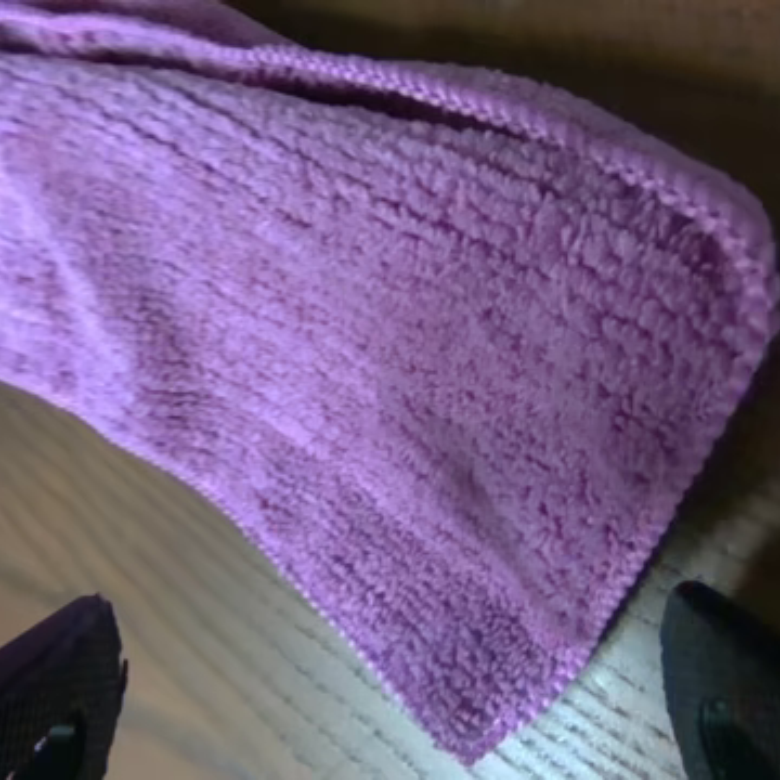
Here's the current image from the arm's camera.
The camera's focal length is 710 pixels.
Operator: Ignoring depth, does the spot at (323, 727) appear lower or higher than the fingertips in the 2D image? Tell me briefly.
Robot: In the 2D image, the spot at (323, 727) appears lower than the fingertips.
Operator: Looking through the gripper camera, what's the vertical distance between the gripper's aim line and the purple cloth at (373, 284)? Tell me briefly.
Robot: Approximately 4.2 cm up.
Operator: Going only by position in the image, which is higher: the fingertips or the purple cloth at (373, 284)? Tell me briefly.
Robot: In the image, the purple cloth at (373, 284) appears higher than the fingertips.
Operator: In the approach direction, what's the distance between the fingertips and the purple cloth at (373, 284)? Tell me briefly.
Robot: About 2.9 cm along the axis.
